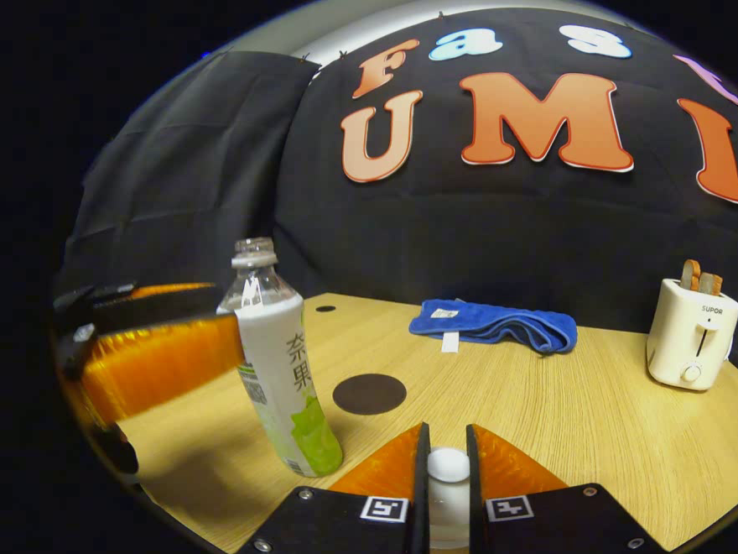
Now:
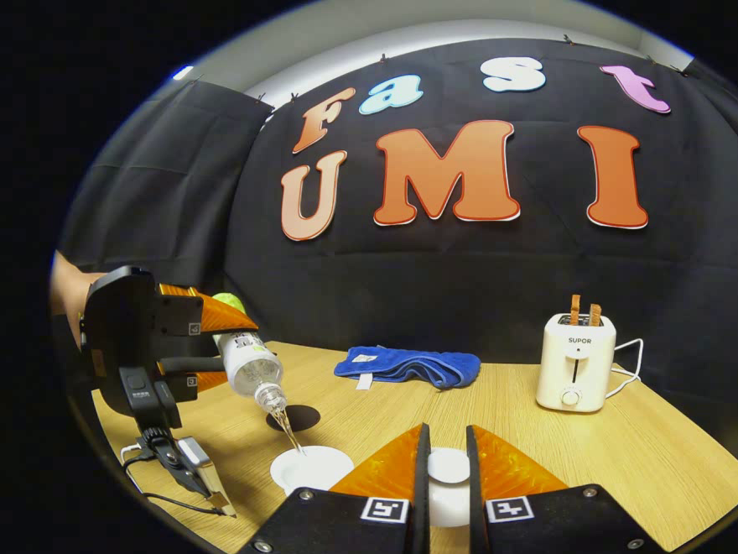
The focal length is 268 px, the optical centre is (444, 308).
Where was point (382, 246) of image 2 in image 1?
[470, 188]
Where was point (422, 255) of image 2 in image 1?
[521, 200]
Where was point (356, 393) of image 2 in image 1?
[444, 357]
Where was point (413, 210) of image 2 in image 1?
[511, 150]
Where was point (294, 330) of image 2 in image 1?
[356, 280]
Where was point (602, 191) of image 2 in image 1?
[708, 161]
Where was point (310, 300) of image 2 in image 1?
[378, 247]
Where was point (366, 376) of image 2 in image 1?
[452, 335]
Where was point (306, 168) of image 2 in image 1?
[371, 109]
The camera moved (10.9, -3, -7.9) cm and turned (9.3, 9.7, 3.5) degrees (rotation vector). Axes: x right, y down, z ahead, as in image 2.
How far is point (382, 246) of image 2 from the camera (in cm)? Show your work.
In image 1: (470, 188)
Lens distortion: too large to triangulate
Estimated depth ≈ 64.8 cm
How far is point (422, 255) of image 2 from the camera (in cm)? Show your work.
In image 1: (521, 200)
Lens distortion: too large to triangulate
Estimated depth ≈ 62.2 cm
